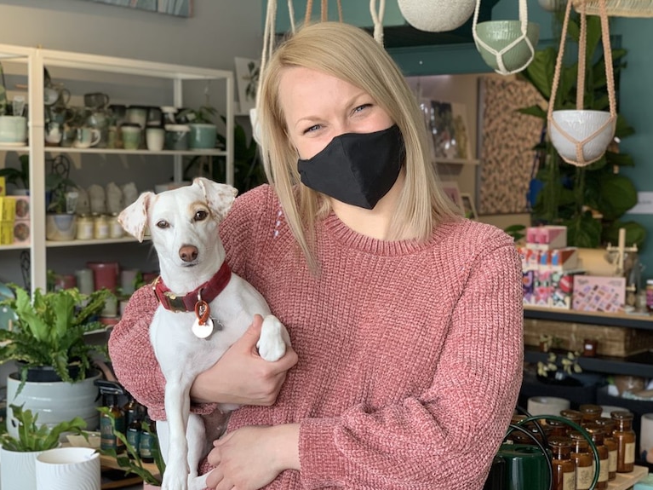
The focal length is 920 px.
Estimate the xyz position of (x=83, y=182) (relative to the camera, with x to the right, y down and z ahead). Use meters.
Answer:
(-1.35, -0.35, 5.15)

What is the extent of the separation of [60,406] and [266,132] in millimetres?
1196

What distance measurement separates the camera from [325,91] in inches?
55.4

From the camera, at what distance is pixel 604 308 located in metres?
4.09

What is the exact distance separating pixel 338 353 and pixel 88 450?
77cm

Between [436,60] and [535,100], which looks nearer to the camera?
[436,60]

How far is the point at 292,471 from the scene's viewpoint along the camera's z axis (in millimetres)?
1411

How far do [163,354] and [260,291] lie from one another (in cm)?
21

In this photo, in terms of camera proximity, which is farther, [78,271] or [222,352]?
[78,271]

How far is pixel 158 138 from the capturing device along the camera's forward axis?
198 inches

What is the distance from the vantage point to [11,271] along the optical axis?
4.77 meters

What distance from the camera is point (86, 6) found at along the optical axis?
16.9 feet

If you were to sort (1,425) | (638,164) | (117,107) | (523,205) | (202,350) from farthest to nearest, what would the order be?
1. (523,205)
2. (638,164)
3. (117,107)
4. (1,425)
5. (202,350)

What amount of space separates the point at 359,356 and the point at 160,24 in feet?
14.9

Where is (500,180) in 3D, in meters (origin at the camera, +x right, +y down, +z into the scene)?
(1.53, -0.57, 8.12)

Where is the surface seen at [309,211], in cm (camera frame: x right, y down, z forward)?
(-3, -6, 158)

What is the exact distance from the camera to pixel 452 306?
1395mm

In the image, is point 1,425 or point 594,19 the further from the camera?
point 594,19

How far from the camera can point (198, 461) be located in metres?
1.51

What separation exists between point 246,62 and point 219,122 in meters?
0.46

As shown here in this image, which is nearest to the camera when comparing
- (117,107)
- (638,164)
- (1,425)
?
(1,425)

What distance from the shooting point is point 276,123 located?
1.56 meters

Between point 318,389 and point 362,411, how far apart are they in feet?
0.39
